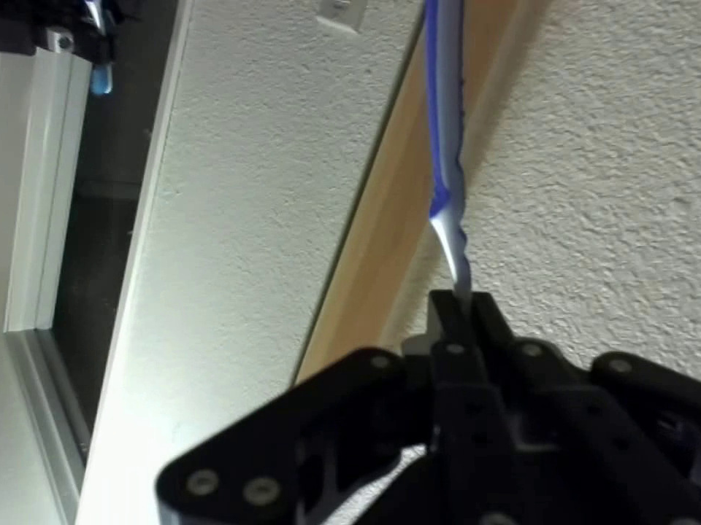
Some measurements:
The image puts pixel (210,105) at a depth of 75.6 cm.
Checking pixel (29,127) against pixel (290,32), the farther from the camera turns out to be pixel (29,127).
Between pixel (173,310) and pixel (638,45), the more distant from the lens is pixel (173,310).
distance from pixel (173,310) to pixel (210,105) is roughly 31.3 cm
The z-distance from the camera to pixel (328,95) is 55.7 cm.
